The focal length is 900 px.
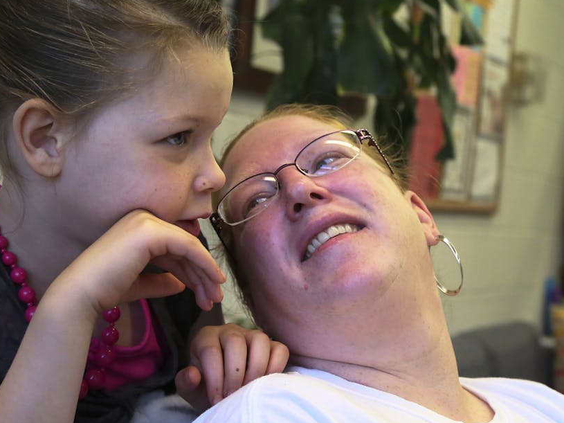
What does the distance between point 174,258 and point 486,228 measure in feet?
11.3

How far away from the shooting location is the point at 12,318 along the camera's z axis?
1076mm

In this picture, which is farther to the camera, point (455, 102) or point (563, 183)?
point (563, 183)

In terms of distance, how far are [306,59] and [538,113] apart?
323 cm

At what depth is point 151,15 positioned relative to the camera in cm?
108

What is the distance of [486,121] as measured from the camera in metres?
4.23

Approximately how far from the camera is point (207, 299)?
1143 millimetres

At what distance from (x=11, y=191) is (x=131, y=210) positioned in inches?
7.5

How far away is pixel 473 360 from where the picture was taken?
292cm

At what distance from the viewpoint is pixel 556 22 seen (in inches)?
204

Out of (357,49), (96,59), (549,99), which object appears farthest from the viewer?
(549,99)

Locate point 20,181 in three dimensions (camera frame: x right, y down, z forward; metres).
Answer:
(-0.33, -0.04, 1.12)

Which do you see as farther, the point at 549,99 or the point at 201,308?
the point at 549,99

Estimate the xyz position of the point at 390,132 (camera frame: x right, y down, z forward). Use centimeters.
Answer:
(30, -22, 248)

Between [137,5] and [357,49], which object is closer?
[137,5]

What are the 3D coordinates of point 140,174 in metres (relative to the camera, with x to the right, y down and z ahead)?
(-0.16, -0.04, 1.04)

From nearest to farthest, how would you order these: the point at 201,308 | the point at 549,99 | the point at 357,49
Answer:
the point at 201,308, the point at 357,49, the point at 549,99

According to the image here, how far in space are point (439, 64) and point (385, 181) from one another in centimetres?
113

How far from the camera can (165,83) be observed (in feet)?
3.45

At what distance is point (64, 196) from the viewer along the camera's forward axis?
1.08 metres

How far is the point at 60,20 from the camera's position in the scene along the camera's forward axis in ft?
3.48

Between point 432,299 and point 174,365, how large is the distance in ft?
1.29

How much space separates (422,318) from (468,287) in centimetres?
295
